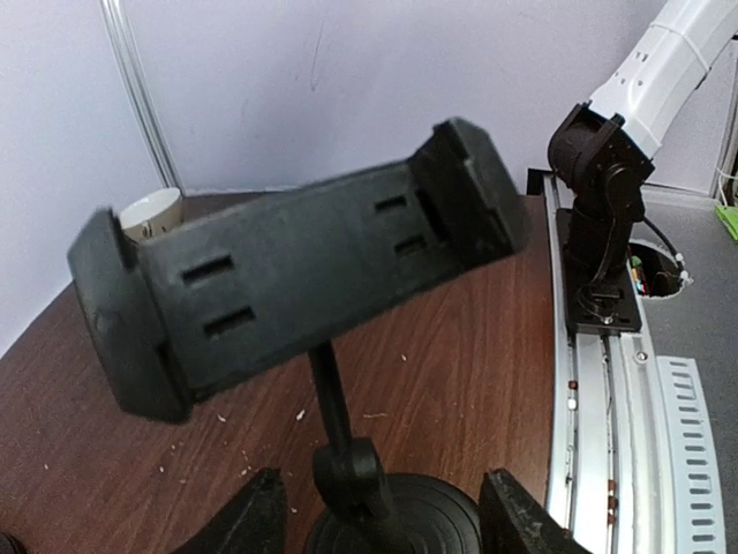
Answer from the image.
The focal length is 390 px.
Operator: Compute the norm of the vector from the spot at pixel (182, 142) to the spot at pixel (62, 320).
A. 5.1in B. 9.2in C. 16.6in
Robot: C
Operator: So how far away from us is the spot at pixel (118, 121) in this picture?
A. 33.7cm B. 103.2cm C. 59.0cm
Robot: C
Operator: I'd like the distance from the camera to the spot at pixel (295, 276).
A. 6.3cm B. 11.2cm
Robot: A
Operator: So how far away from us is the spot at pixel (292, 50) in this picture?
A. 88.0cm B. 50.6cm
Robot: B
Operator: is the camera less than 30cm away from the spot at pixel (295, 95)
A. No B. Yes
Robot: A
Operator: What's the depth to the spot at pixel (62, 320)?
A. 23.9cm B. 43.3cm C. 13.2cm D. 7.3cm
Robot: B
